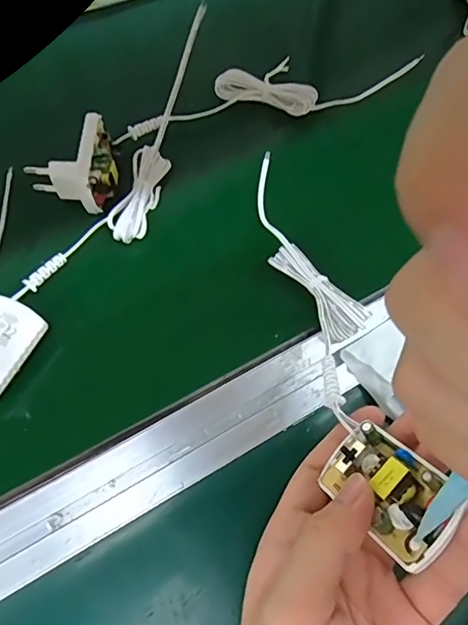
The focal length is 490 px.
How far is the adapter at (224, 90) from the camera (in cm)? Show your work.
Edge pixels: (82, 202), (422, 55)
Real span ~ 27.7 cm
Span in the image = sqrt((422 - 82)**2 + (202 - 55)**2) = 370 px
Distance = focal length * real span / span in the image = 490 * 27.7 / 370 = 36.7 cm
